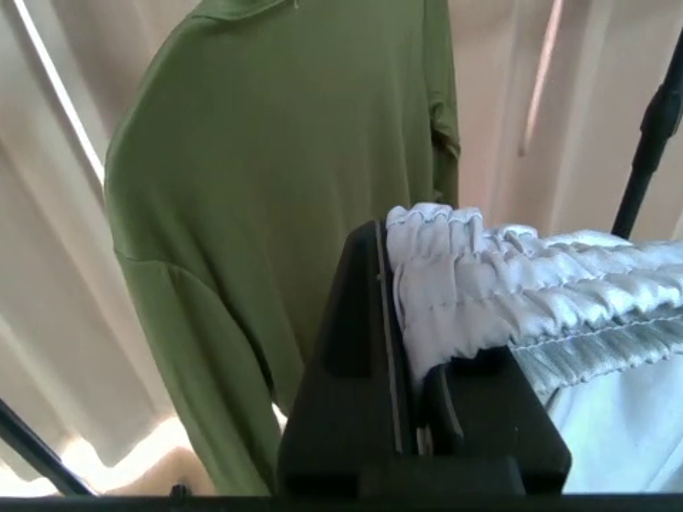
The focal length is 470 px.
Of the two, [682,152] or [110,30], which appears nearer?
[110,30]

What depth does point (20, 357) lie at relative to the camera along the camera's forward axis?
744 mm

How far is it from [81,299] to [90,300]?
12 millimetres

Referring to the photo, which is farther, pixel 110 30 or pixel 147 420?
pixel 147 420

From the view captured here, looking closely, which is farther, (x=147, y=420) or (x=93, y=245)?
(x=147, y=420)

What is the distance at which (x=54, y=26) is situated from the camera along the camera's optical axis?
0.487 meters

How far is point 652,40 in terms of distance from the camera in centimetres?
69.6

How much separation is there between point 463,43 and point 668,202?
642 millimetres

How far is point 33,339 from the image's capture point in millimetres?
731

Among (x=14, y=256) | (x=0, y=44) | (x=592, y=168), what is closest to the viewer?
(x=0, y=44)

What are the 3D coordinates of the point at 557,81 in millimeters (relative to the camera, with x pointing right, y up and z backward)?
(333, 270, -697)

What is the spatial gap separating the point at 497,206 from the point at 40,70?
2.274ft

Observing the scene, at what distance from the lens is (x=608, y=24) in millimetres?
659

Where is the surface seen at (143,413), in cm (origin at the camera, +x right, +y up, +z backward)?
(-38.4, -30.5, -90.8)

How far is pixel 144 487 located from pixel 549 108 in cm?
110.3

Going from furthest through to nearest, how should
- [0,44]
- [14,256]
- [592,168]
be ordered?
[592,168], [14,256], [0,44]

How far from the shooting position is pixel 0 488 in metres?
0.961

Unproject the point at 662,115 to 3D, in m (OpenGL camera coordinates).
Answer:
(0.323, 0.141, -0.447)

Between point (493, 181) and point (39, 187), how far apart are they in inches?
26.24

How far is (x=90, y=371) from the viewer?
2.656ft

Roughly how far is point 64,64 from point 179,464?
85.5 centimetres

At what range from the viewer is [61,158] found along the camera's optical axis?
1.861ft

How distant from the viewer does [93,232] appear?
63.7 cm
